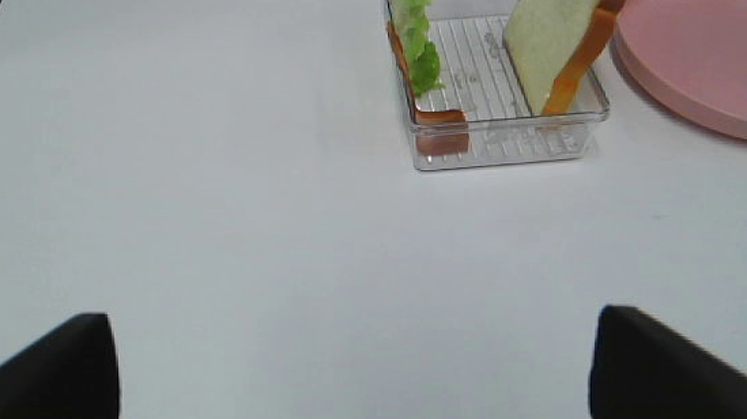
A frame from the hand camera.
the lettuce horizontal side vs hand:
right
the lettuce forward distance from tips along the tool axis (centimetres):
38.4
